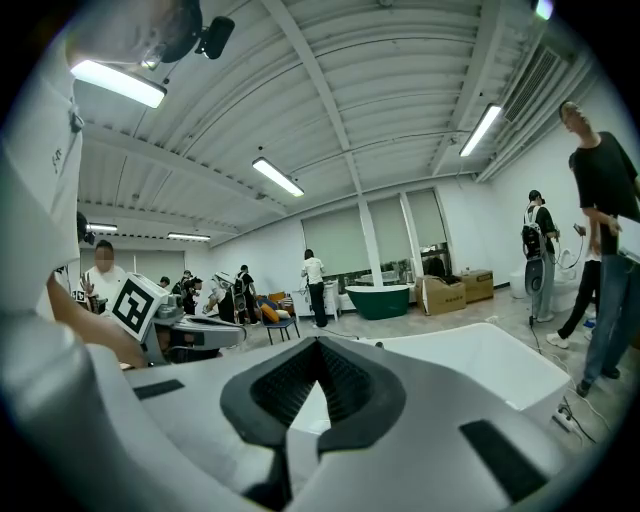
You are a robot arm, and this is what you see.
Prompt: What depth would a depth sensor at the camera report for point [346, 297] in meters? Round it.
Response: 3.3

Prompt: Does point [397, 172] or point [400, 271] sit farther from the camera?
Response: point [400, 271]

Prompt: Which one is less deep in the scene, point [245, 258] or point [330, 268]?
Response: point [330, 268]

Prompt: If you measured straight from point [344, 290] to point [245, 258] with a ruler, what would you get in meters? Round it.
Response: 3.0

Prompt: dist point [330, 268] to point [313, 331] in meters? Round it.
Response: 1.5

Prompt: From where the camera sits, does point [344, 290] lie nearer than point [313, 331]?
Response: no

